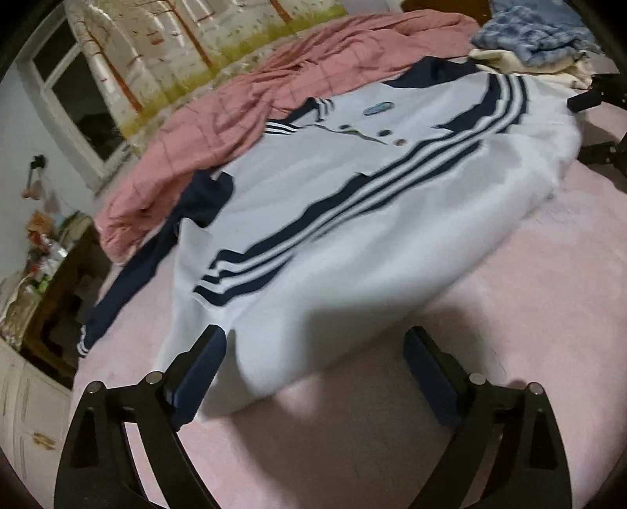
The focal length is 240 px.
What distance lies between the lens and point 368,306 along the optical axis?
0.11 metres

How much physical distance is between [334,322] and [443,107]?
334mm

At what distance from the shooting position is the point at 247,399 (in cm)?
11.8

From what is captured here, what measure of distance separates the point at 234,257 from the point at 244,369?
133 mm

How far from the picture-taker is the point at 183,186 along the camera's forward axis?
1.831ft

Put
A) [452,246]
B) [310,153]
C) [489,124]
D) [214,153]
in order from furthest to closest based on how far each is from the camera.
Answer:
1. [214,153]
2. [310,153]
3. [489,124]
4. [452,246]

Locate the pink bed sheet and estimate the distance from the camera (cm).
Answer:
[510,313], 8.8 cm

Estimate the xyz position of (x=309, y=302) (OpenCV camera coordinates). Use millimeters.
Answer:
(-1, 20, 118)

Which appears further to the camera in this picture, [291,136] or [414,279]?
[291,136]

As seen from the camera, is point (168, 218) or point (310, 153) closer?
point (310, 153)

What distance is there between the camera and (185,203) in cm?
42.2

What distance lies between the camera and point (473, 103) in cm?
22.2

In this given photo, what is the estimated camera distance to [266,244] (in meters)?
0.22

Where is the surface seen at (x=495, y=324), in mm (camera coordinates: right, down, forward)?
(91, 31, 90)

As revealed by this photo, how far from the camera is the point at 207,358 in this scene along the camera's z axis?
0.298 ft

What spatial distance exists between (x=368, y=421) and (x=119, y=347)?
0.36 metres

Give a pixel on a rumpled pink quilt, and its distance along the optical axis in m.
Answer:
[274,90], 0.589 m

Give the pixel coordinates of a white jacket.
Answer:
(353, 219)

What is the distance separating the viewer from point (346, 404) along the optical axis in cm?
10.3

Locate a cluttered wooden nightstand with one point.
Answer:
(51, 294)

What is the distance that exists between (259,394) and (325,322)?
57mm
